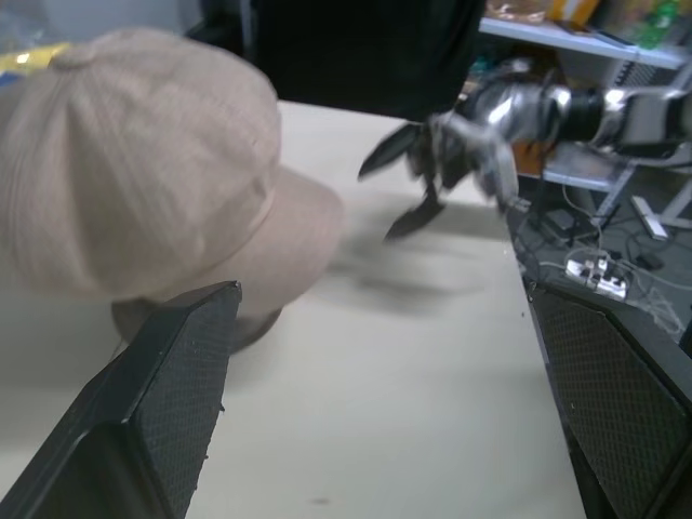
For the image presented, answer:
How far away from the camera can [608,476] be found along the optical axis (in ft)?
0.240

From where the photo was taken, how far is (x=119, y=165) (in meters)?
0.167

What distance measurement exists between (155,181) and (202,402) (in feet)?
0.394

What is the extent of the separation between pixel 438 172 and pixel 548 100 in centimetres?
13.7

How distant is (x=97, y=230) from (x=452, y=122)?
0.287m

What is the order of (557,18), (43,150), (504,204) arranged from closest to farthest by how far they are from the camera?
(43,150), (504,204), (557,18)

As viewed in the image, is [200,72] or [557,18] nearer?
[200,72]

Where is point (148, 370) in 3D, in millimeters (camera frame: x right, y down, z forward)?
(-29, 16, 63)

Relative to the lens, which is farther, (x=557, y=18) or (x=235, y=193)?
(x=557, y=18)

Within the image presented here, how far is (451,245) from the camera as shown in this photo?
18.76 inches

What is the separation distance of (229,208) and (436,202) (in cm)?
25.5

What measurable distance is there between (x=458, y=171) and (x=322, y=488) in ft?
0.904

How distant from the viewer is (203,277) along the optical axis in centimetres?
21.9

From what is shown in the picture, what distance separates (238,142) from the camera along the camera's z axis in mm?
193

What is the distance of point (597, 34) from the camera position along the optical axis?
1.265m

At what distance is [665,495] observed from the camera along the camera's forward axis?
63 millimetres

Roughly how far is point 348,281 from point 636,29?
135.3 cm

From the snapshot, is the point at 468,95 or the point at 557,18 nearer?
the point at 468,95

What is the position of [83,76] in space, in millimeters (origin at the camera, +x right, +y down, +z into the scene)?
(-111, -79, 179)

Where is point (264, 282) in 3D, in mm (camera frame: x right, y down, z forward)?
(-47, 12, 245)

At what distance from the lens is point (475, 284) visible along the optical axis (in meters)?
0.443

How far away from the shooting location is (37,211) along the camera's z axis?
16.6 centimetres

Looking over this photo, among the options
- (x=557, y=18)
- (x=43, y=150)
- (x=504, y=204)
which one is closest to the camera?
(x=43, y=150)
